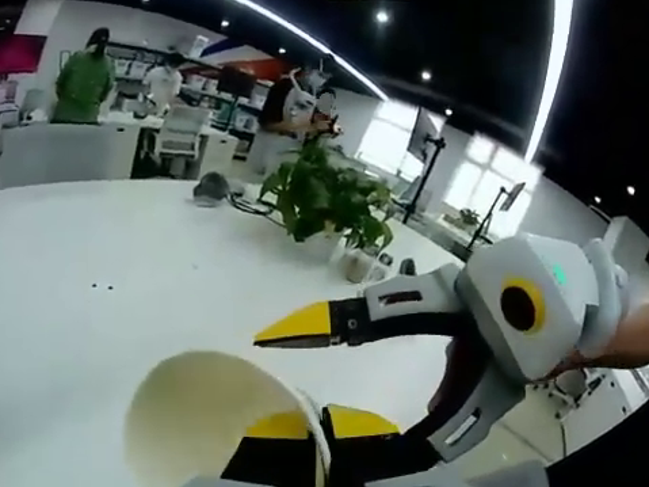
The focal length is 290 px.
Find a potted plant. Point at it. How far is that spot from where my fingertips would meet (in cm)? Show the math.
Where the fingertips would meet: pixel (310, 383), depth ≈ 12.4 cm
Potted plant: pixel (328, 201), depth ≈ 72.4 cm
Forward = object depth − fingertip depth = 72.4 − 12.4 = 60.0 cm
Right of the fingertips ≈ 3.5 cm
Down from the fingertips ≈ -23.5 cm
Straight-line distance = √(forward² + right² + down²) = √(60.0² + 3.5² + (-23.5)²) = 64.5 cm
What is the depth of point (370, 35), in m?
3.372
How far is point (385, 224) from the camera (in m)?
0.836
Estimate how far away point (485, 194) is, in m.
4.630
